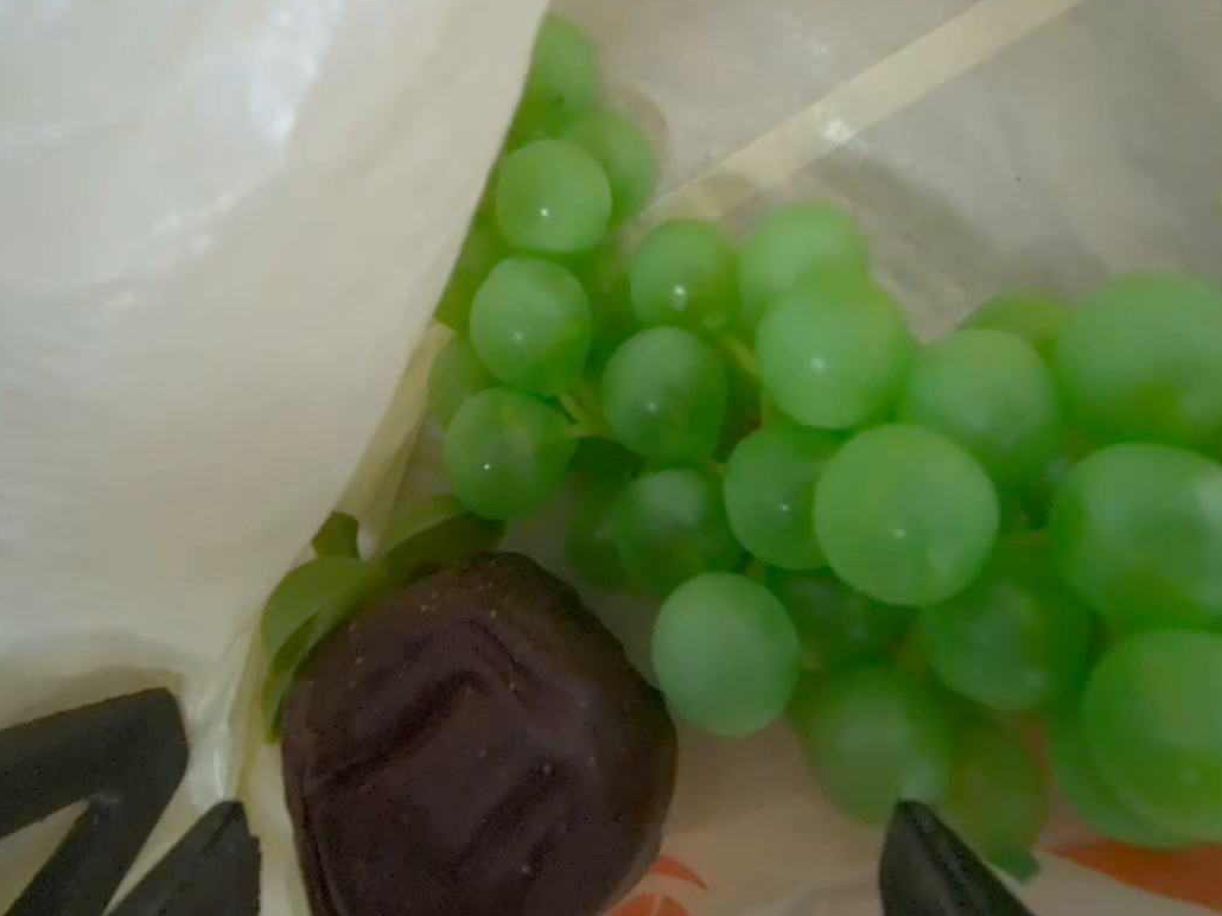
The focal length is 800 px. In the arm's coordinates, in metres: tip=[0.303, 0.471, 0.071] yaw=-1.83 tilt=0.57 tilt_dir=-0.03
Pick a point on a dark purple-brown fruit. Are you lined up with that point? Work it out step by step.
Dark purple-brown fruit: at (473, 800)
Going straight down, the gripper lands at: (573, 834)
Offset right in the picture ≈ -0.012 m
Offset up in the picture ≈ 0.003 m
Picture right, in the arm's axes = (cos(yaw), sin(yaw)) = (cos(-1.83), sin(-1.83)) = (-0.256, -0.967)
Picture up, in the arm's axes = (-sin(yaw), cos(yaw)) = (0.967, -0.256)
Move = offset right × picture right + offset up × picture up = -0.012 × (-0.256, -0.967) + 0.003 × (0.967, -0.256) = (0.006, 0.011) m
Goal = tip + move = (0.303, 0.471) + (0.006, 0.011) = (0.309, 0.482) m
Distance to move = √(0.006² + 0.011²) = 0.013 m
Lined up (within 0.02 m)? 0.013 < 0.02, so yes
